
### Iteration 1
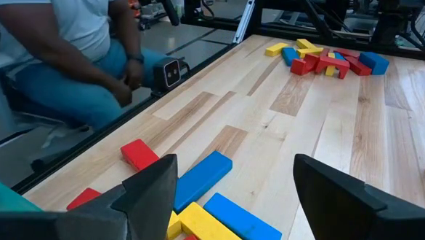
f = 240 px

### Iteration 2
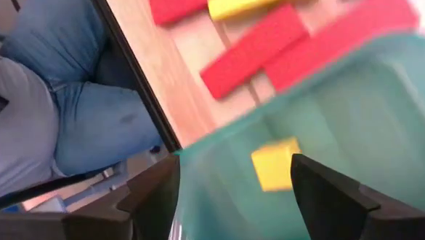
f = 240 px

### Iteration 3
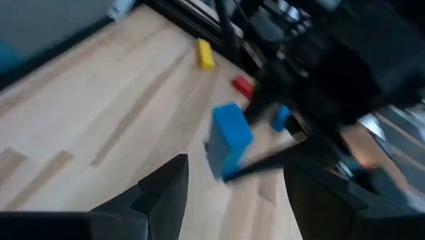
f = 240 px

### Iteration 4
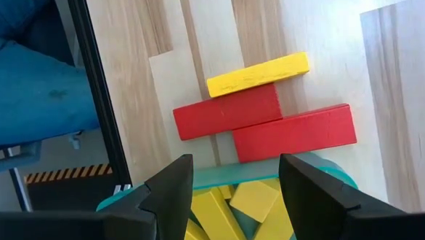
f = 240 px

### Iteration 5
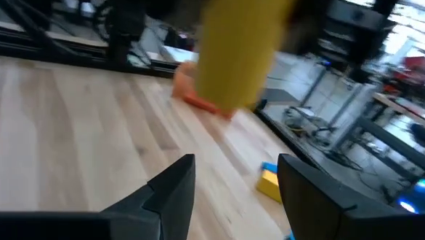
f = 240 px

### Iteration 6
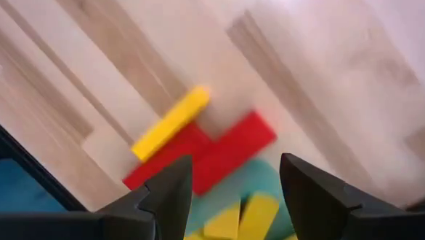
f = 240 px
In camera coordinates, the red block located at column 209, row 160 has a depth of 202 millimeters.
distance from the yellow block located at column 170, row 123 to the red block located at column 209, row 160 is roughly 47 millimeters
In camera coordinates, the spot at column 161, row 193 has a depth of 69 millimeters.
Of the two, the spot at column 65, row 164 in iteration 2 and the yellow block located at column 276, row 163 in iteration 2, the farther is the spot at column 65, row 164 in iteration 2.
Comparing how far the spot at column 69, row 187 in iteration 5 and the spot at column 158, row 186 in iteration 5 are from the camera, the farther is the spot at column 69, row 187 in iteration 5.
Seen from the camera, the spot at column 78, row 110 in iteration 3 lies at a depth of 313 millimeters.
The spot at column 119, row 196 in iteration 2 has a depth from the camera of 67 millimeters.
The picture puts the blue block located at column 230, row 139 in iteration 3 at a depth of 151 millimeters.
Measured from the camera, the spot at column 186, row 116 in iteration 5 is 556 millimeters away.
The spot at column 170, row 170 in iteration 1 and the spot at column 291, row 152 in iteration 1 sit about 257 millimeters from each other.
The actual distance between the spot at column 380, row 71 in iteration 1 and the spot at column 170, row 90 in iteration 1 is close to 453 millimeters.
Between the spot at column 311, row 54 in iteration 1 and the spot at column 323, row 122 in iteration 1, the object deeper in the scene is the spot at column 311, row 54 in iteration 1.
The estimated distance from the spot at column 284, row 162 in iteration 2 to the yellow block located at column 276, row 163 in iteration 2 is 7 millimeters.
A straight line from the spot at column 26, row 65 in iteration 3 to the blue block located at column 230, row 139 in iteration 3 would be 319 millimeters long.
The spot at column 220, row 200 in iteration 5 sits 376 millimeters from the camera.
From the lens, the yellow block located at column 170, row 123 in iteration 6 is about 185 millimeters away.
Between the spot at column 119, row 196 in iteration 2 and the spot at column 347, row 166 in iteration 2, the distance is 176 millimeters.
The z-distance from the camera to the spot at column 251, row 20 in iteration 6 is 179 millimeters.
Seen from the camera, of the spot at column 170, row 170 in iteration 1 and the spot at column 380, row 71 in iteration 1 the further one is the spot at column 380, row 71 in iteration 1.
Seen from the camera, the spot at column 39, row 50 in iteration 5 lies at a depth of 490 millimeters.
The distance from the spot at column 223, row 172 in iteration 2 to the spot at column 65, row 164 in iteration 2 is 643 millimeters.
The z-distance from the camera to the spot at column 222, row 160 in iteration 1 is 287 millimeters.
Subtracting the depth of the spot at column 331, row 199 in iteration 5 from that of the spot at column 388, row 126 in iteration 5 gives 2795 millimeters.
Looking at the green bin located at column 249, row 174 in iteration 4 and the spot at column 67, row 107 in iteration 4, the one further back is the spot at column 67, row 107 in iteration 4.
